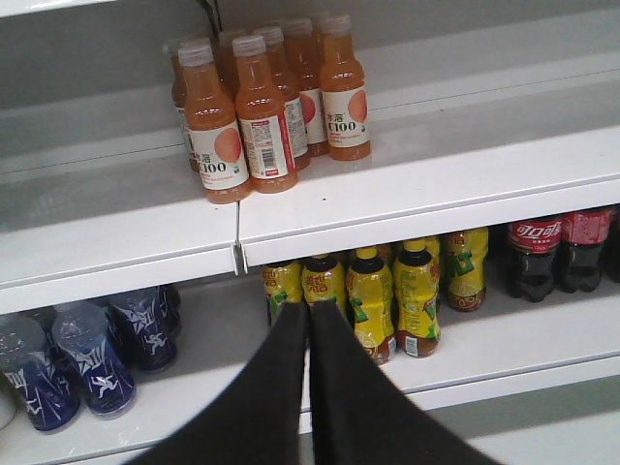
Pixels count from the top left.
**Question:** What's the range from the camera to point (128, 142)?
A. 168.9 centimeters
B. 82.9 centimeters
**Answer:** B

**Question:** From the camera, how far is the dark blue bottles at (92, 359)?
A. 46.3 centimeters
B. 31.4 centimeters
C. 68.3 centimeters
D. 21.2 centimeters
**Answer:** C

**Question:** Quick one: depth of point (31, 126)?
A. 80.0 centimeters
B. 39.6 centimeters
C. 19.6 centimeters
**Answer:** A

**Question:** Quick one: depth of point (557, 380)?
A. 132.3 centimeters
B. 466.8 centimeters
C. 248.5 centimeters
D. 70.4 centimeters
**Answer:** D

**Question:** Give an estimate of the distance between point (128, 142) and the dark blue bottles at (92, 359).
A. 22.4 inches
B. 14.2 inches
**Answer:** B

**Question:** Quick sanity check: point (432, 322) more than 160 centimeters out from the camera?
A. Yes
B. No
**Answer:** B

